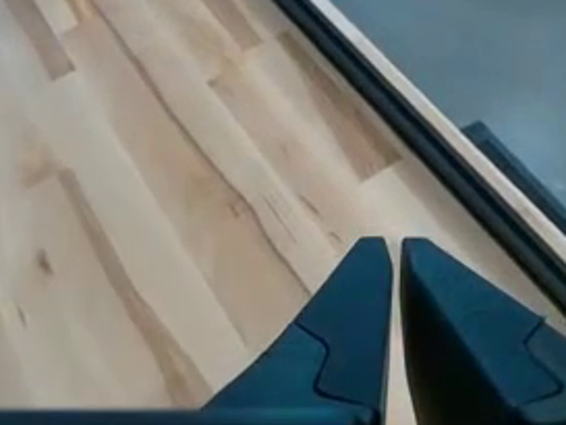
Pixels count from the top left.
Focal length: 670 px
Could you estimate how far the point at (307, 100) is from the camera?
Roughly 21.9 inches.

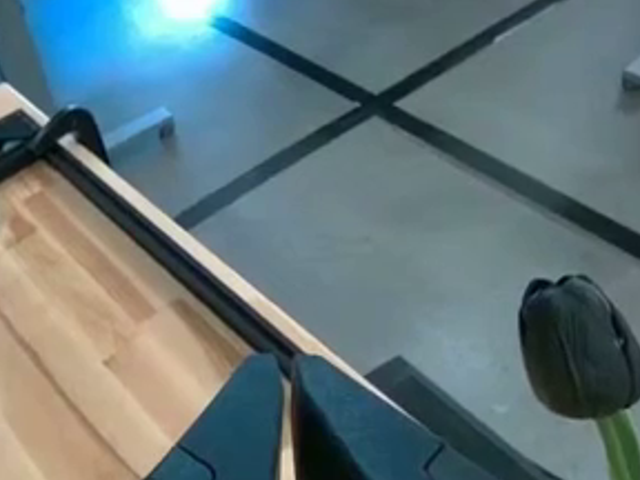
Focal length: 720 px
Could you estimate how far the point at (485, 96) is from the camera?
Roughly 86.1 inches.

